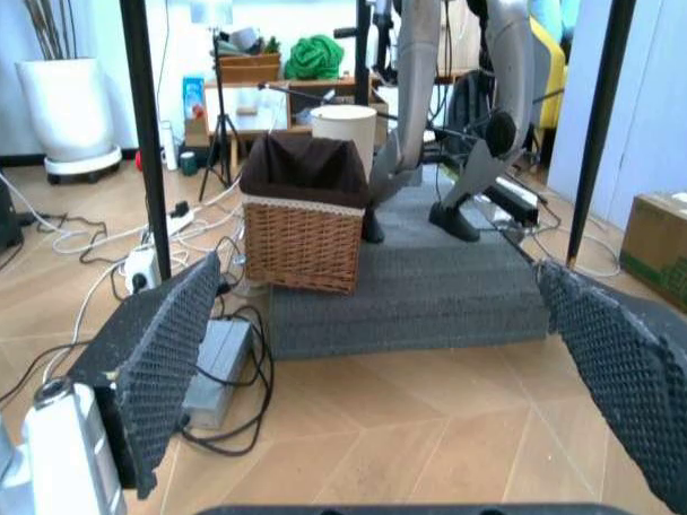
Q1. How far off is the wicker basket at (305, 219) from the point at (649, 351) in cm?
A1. 84.4

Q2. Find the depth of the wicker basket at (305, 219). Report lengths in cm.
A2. 91.2

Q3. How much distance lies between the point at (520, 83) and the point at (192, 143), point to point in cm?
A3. 189.3

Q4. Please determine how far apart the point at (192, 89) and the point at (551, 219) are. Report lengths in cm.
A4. 206.8

